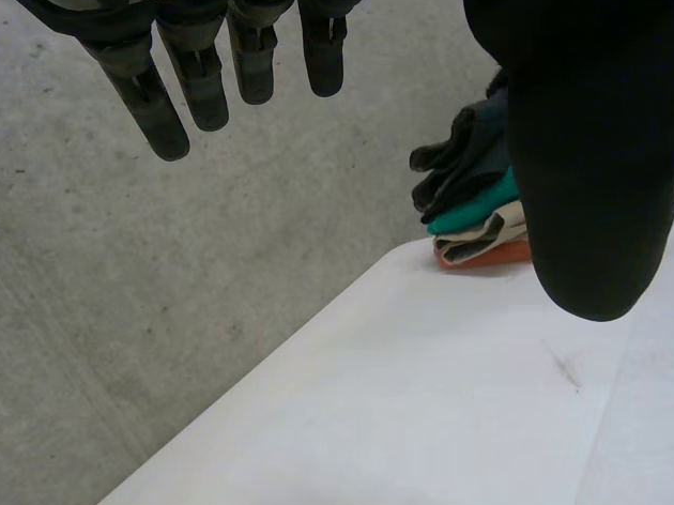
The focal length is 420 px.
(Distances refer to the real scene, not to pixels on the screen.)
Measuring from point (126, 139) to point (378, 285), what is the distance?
0.486 m

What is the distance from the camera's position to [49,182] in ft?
1.874

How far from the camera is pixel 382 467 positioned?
351 mm

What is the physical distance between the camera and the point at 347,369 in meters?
0.538

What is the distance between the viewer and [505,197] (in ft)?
1.726

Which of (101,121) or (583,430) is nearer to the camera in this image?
(583,430)

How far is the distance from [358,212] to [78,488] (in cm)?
67.8

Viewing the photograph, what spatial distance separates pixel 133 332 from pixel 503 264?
541mm

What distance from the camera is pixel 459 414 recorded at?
0.364 meters

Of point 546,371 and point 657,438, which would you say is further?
point 546,371

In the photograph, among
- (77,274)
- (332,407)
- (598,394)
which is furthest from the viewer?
(77,274)

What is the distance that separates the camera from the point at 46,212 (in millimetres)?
563

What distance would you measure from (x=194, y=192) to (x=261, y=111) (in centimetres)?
22.2

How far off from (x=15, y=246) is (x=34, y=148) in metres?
0.137

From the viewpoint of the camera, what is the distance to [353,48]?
998 millimetres

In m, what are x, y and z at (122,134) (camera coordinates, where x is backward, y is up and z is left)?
(-0.641, 0.181, 0.328)

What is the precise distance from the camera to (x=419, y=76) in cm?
114.7

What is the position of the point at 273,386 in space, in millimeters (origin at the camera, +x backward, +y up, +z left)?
(-604, -194, 92)

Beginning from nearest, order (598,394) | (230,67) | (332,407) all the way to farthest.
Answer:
(598,394), (332,407), (230,67)

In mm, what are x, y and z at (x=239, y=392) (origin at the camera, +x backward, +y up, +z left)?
(-654, -219, 153)

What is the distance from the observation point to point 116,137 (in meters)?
0.635

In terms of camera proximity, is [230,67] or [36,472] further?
[230,67]

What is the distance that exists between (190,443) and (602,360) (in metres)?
0.509
